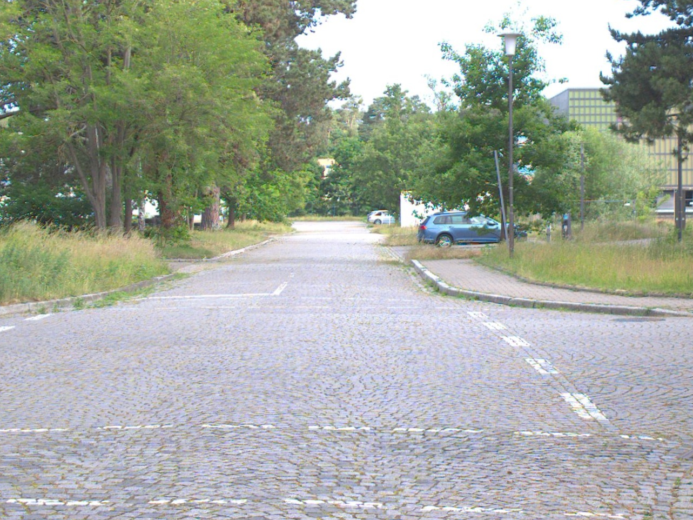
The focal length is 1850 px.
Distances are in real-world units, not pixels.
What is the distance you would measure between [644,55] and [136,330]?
23.4 m

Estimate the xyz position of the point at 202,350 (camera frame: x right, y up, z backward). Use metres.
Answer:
(-1.47, -0.91, -18.95)

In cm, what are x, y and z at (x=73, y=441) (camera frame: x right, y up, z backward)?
(-175, -116, -1193)

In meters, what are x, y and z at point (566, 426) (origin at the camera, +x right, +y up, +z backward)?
(1.56, -1.17, -13.08)

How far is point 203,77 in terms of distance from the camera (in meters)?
56.2

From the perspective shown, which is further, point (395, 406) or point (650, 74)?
point (650, 74)

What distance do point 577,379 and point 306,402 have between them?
3.09 meters

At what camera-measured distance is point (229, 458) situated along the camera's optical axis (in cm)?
1118

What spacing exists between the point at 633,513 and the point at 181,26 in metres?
46.9

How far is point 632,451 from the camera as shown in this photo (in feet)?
39.2

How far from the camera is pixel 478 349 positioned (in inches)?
747

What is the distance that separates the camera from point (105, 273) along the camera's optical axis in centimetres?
3345

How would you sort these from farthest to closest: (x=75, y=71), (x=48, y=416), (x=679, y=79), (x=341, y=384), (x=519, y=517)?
(x=75, y=71)
(x=679, y=79)
(x=341, y=384)
(x=48, y=416)
(x=519, y=517)

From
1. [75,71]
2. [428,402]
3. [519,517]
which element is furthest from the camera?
[75,71]

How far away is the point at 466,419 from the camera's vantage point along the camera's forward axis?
1322 centimetres

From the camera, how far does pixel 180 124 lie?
56.5 metres

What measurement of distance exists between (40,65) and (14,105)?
268 centimetres

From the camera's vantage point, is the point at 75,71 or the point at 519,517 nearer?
the point at 519,517

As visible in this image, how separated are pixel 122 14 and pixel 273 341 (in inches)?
1570

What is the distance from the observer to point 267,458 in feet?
36.8

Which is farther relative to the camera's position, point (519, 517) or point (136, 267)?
point (136, 267)

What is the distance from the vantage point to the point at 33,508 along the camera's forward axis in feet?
31.0

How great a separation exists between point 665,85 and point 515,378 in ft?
95.9
